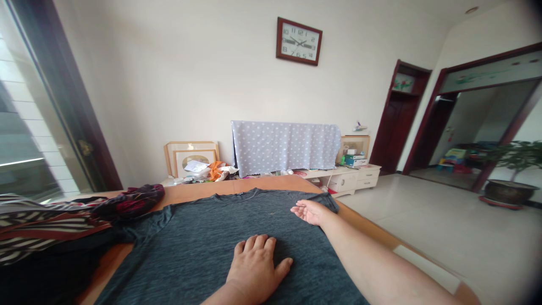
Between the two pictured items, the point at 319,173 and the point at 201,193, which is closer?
the point at 201,193

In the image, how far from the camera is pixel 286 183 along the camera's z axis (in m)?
0.811

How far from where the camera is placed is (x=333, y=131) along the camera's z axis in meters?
1.697

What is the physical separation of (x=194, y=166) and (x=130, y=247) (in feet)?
3.837

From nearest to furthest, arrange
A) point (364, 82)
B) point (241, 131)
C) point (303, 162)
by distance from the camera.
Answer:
point (241, 131)
point (303, 162)
point (364, 82)

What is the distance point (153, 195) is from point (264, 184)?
52.5 centimetres

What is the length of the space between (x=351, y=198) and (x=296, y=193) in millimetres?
1863

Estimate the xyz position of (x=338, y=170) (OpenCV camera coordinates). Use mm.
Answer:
(900, 261, 1829)

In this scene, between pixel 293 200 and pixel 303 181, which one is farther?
pixel 303 181

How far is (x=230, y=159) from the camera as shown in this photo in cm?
153.8

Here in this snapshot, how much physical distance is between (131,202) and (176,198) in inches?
5.77

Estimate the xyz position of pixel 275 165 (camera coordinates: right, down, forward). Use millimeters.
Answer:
(41, 140, 1552)

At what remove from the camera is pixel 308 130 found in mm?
1549

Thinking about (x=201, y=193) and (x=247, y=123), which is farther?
(x=247, y=123)

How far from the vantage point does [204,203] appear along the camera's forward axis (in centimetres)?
58.4

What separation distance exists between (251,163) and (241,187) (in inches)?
28.46

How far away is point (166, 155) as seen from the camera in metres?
1.453

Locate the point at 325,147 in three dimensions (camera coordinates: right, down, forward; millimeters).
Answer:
(685, -148, 1742)

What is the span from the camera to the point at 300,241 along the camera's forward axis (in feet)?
1.245

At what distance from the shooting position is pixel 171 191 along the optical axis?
717 millimetres

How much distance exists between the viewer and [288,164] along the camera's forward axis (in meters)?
1.620

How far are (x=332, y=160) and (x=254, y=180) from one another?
4.497 ft

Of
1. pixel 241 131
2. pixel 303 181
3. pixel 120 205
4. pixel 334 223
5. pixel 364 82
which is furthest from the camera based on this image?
pixel 364 82
